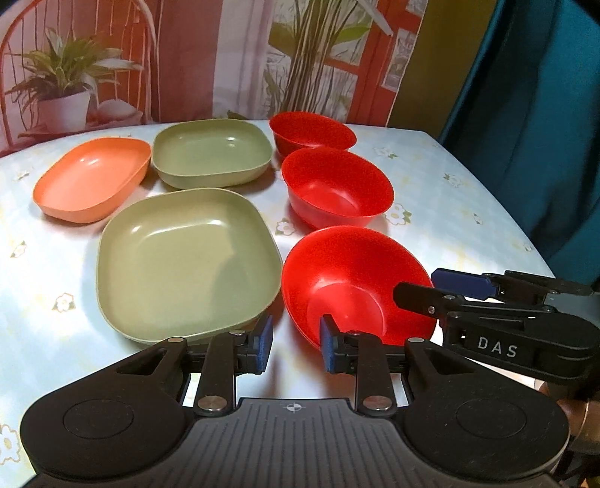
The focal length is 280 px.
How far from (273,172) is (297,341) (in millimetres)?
223

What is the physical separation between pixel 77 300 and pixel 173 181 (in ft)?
0.513

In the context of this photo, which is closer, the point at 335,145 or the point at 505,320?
the point at 505,320

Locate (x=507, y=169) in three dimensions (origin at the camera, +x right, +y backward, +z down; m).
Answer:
(0.420, -0.415, -0.165)

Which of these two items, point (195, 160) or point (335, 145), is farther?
point (335, 145)

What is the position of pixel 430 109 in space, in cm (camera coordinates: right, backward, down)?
(36.2, -61.3, -38.3)

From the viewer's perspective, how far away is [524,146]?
358 mm

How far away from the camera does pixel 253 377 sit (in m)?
0.182

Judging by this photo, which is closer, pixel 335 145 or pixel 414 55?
pixel 335 145

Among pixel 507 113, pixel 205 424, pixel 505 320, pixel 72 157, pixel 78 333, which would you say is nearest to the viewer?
pixel 205 424

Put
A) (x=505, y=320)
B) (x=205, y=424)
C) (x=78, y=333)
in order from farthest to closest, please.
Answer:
(x=78, y=333)
(x=505, y=320)
(x=205, y=424)

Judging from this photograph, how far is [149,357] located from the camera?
0.257ft

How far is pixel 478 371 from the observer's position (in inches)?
2.52

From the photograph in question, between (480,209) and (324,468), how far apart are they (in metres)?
0.488

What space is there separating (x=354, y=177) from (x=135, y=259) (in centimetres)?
24.8

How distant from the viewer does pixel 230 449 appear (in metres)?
0.045

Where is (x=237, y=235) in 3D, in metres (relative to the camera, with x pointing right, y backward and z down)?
(-0.053, -0.257, -0.017)

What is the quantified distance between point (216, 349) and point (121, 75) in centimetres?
56.0

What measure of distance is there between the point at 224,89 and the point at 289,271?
1.470 ft

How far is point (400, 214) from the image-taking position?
0.337m

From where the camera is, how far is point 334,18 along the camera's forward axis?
0.381m

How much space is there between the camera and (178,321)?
0.644 feet

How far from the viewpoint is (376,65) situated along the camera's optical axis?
1.547 feet
